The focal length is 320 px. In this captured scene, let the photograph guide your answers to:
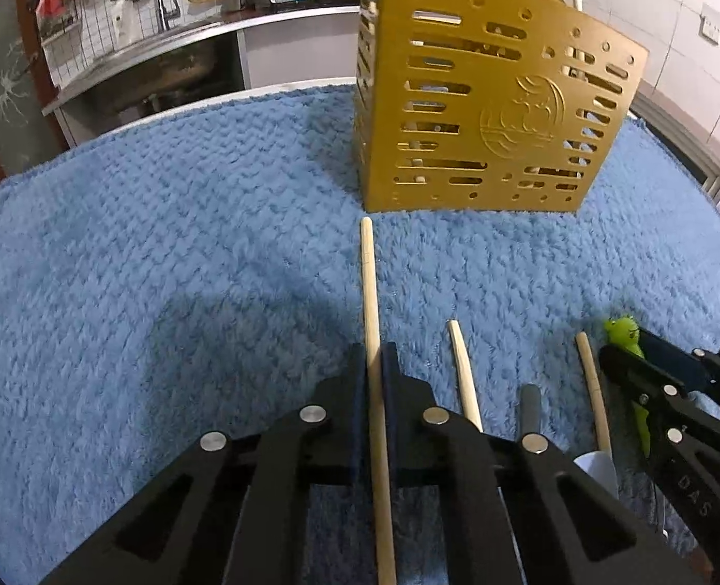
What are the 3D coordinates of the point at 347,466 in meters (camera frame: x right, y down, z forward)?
(-0.003, 0.040, 0.066)

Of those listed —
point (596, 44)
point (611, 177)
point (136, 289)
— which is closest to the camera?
point (596, 44)

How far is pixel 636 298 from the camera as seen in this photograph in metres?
0.145

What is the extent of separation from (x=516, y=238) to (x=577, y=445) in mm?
117

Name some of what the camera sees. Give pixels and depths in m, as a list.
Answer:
- gold perforated utensil holder (482, 100): 0.117 m
- wooden-handled white utensil (593, 390): 0.115 m
- dark metal handle (529, 405): 0.115 m
- long wooden chopstick (370, 282): 0.141 m
- blue towel (165, 255): 0.152 m

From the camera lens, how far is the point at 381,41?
9.4cm

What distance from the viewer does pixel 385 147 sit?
138mm

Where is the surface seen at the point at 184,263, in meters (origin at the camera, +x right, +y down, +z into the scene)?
(-0.093, -0.014, 0.150)

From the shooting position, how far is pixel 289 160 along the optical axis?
0.195 m

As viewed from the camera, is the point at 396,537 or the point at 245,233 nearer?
the point at 396,537

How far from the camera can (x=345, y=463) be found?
0.218 feet

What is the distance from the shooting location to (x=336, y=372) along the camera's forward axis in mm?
124

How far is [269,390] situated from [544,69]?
0.602 ft

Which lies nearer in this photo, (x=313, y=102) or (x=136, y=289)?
(x=136, y=289)

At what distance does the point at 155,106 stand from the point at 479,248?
1129mm

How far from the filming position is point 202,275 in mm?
146

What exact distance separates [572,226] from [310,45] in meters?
0.973

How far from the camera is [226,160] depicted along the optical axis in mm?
196
